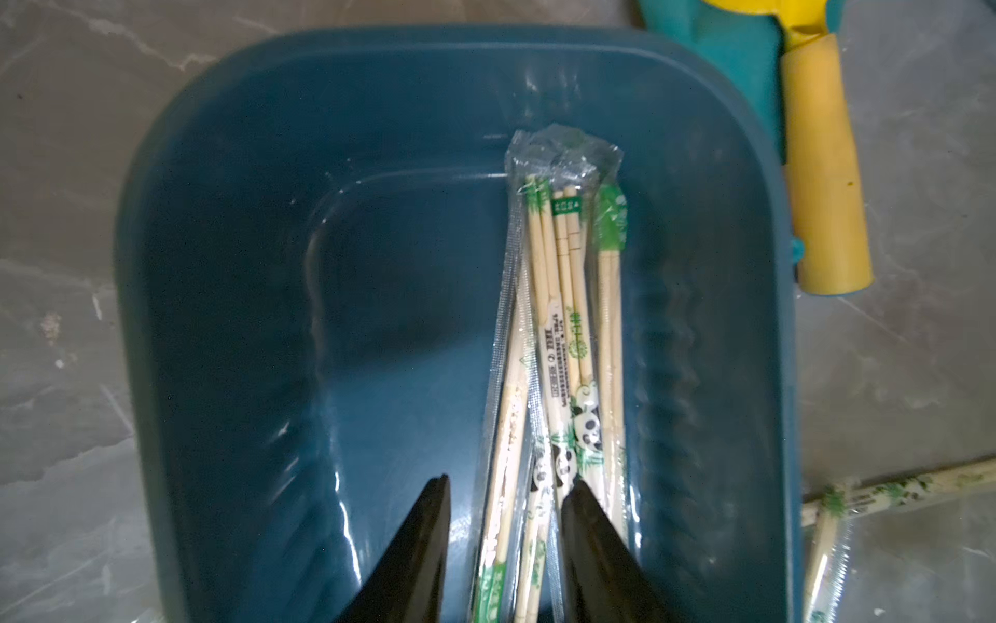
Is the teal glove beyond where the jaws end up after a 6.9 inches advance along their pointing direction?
No

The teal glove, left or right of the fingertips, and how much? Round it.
Right by 4 inches

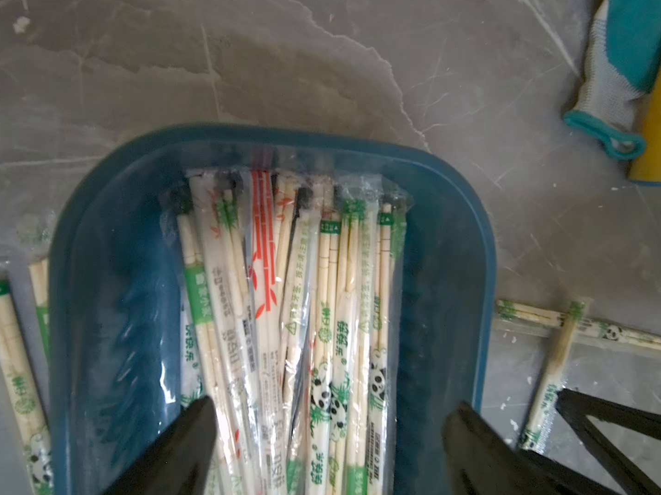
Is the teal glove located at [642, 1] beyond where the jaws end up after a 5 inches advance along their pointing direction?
Yes

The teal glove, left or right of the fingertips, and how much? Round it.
Right by 8 inches

